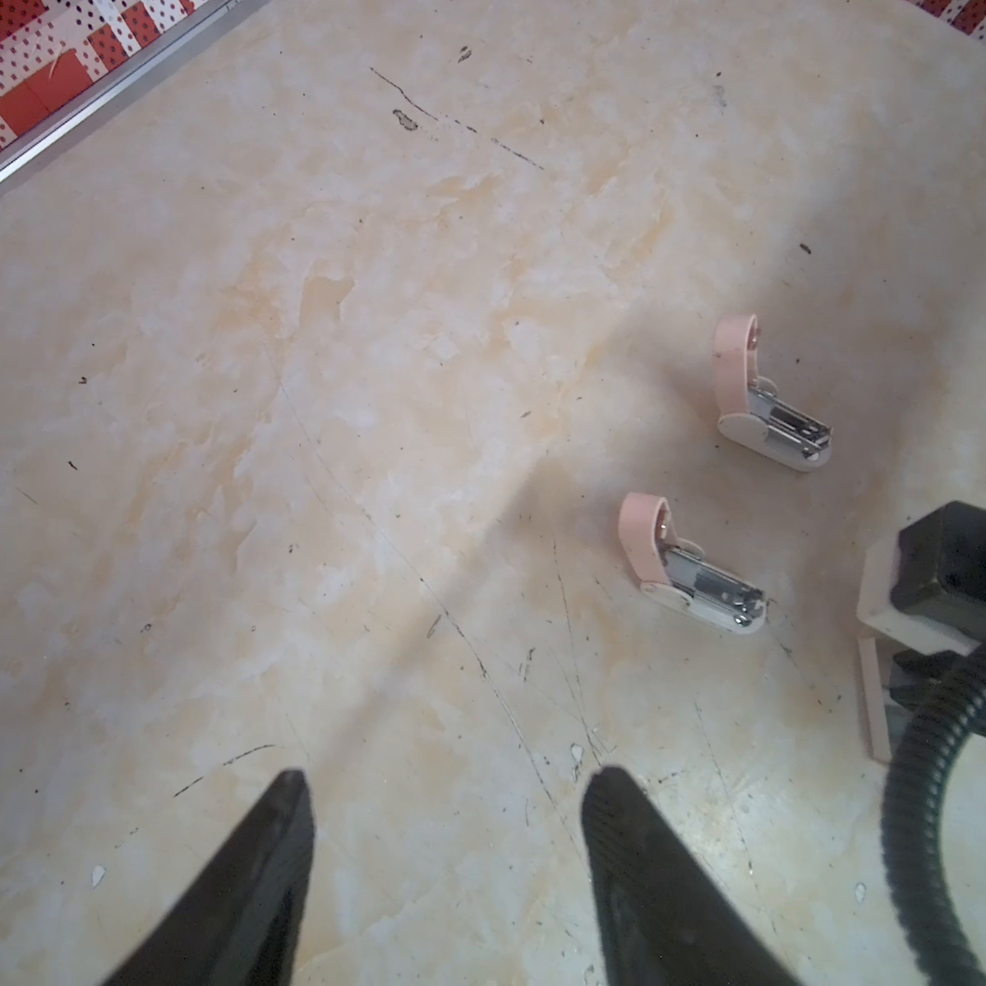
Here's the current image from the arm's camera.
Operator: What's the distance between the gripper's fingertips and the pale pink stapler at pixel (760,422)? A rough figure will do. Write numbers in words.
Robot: Twenty-nine centimetres.
